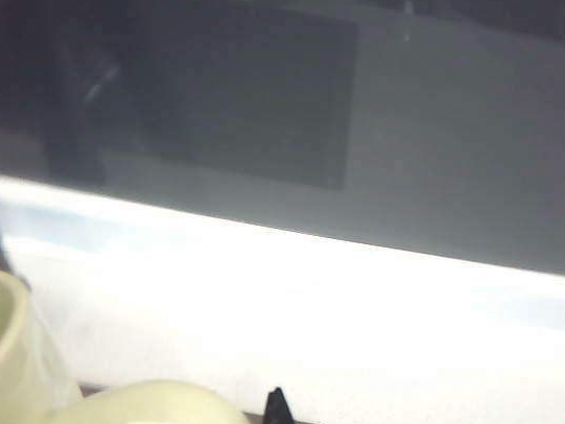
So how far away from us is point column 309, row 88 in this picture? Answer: ~0.285 m
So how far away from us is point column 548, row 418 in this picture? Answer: ~0.327 m
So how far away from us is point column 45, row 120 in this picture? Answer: ~0.328 m
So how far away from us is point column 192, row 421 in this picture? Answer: ~0.077 m
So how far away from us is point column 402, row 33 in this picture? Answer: ~0.257 m
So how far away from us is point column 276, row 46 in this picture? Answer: ~0.270 m
